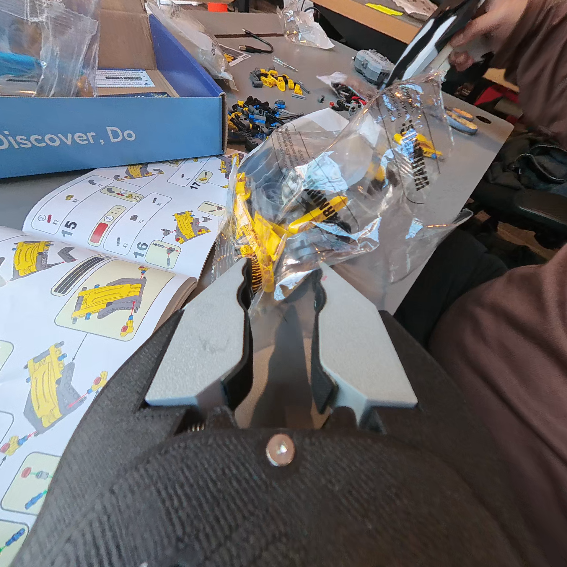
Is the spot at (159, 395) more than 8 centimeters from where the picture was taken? No
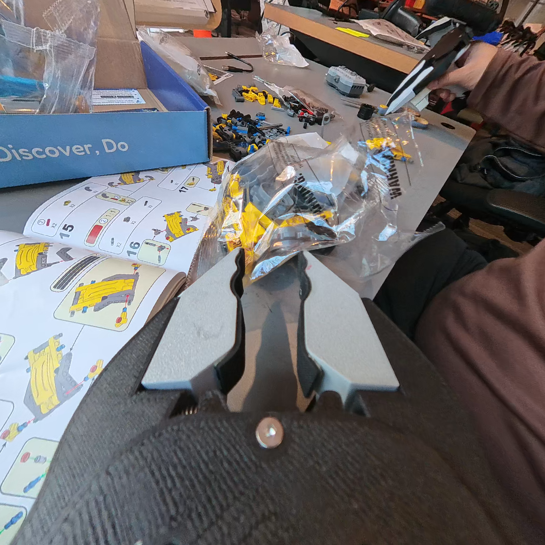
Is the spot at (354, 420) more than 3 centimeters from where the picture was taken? Yes
